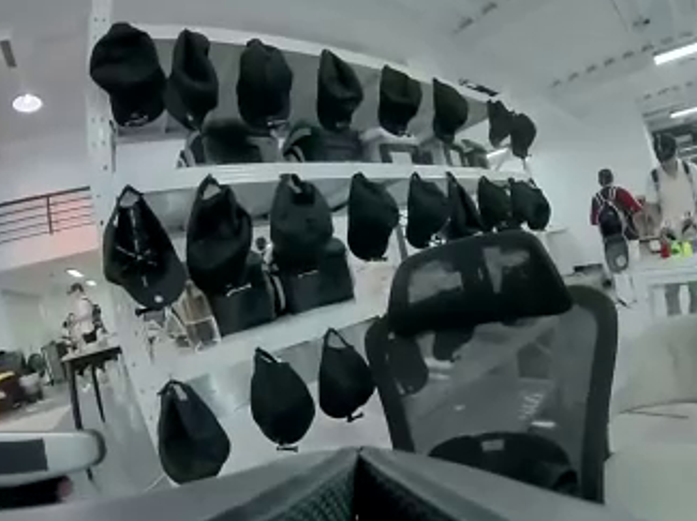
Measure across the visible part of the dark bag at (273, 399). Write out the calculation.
True size ~ 13.9 cm
Opposite edges: (251, 399), (312, 399)
Size in pixels = 312 - 251 = 61 px
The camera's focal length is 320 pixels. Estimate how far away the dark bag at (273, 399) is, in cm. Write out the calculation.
Distance = focal length * true size / size in pixels = 320 * 13.9 / 61 = 72.9 cm
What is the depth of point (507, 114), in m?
1.442
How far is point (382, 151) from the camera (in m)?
1.274
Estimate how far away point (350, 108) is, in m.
0.915
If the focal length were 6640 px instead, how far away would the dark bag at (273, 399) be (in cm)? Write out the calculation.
Distance = focal length * true size / size in pixels = 6640 * 13.9 / 61 = 1513.0 cm
